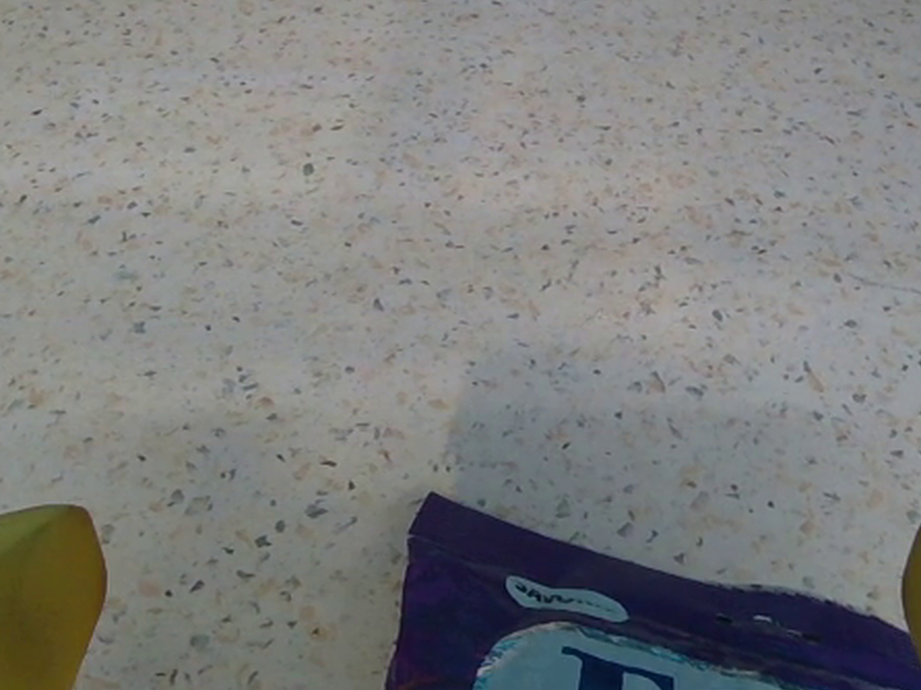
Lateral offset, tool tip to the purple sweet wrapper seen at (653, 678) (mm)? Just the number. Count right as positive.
+25

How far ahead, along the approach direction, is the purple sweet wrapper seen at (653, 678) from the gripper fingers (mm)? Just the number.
17

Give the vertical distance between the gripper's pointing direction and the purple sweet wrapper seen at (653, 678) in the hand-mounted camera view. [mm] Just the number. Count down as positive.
+45

